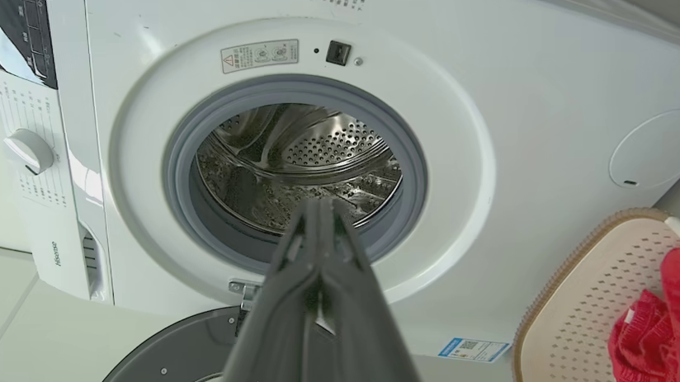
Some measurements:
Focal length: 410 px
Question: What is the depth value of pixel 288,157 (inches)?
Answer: approx. 37.5 inches

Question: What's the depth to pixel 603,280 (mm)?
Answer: approx. 518 millimetres

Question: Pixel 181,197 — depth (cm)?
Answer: approx. 53.1 centimetres

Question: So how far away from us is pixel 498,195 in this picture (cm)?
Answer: approx. 52.2 centimetres

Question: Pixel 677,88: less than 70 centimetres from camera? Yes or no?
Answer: yes

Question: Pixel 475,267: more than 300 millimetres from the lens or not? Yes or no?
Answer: yes

